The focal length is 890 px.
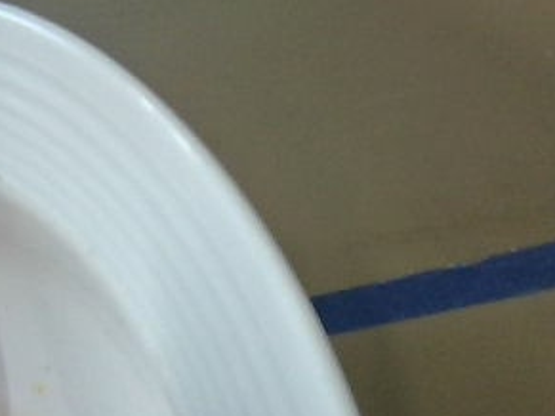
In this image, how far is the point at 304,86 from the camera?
21.4cm

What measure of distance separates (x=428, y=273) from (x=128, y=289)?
0.318 feet

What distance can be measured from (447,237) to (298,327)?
9.9cm

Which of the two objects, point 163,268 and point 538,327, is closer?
point 163,268

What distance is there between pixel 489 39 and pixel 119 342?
110 millimetres

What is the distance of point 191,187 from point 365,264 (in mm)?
97

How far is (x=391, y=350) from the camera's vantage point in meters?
0.208

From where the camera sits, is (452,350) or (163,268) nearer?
(163,268)

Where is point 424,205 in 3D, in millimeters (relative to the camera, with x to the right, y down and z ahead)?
(33, 0, 207)

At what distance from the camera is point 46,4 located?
0.232 metres

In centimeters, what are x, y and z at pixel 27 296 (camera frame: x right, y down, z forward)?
(-4.5, 1.6, 15.7)

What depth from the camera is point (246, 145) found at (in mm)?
218

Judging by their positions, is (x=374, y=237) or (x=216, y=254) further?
(x=374, y=237)

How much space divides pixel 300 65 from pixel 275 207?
0.110 feet

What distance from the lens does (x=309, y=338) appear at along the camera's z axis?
0.113 meters

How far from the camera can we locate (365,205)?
8.27 inches

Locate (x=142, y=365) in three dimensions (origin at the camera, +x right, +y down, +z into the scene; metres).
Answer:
(-0.022, 0.026, 0.143)

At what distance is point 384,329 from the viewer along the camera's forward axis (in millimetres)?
208

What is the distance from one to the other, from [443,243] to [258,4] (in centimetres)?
7.1

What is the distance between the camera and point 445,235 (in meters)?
0.205

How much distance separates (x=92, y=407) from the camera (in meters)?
0.154
